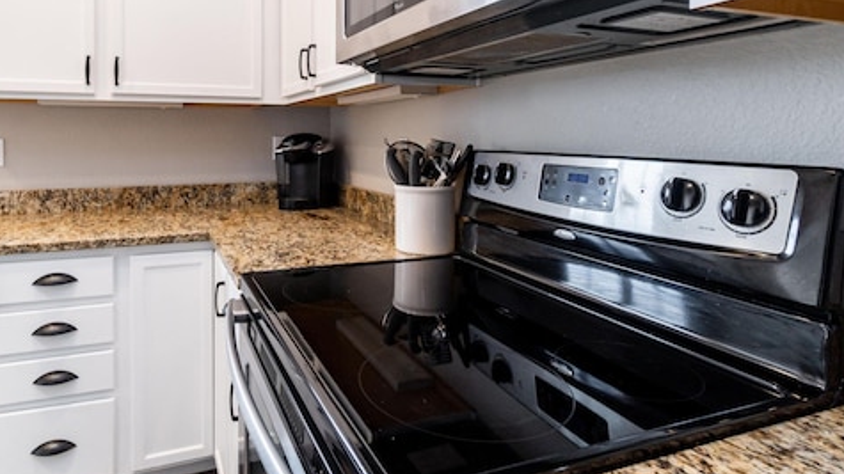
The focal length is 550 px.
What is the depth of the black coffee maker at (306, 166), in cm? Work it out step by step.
Opposite edges: (306, 132), (306, 209)
True size ≈ 32.8 cm
Apparent size = 209 - 132 = 77 px
Depth = focal length × true size / apparent size = 550 × 32.8 / 77 = 234.3 cm
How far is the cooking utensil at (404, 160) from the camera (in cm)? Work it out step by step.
Opposite edges: (404, 139), (404, 186)
True size ≈ 12.4 cm
Apparent size = 186 - 139 = 47 px
Depth = focal length × true size / apparent size = 550 × 12.4 / 47 = 145.1 cm
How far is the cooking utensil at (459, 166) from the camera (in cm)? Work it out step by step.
Opposite edges: (473, 147), (444, 181)
True size ≈ 11.7 cm
Apparent size = √((473 - 444)² + (181 - 147)²) = 45 px
Depth = focal length × true size / apparent size = 550 × 11.7 / 45 = 143.0 cm
